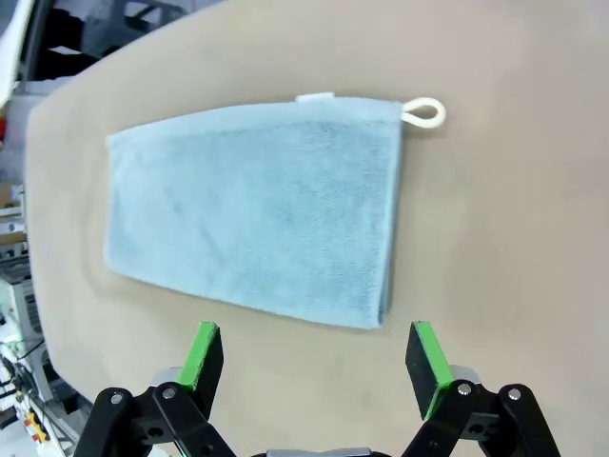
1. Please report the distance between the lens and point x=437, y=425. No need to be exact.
0.08 metres
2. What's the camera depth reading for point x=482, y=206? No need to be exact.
0.22 metres
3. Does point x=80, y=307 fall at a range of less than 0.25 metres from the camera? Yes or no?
No
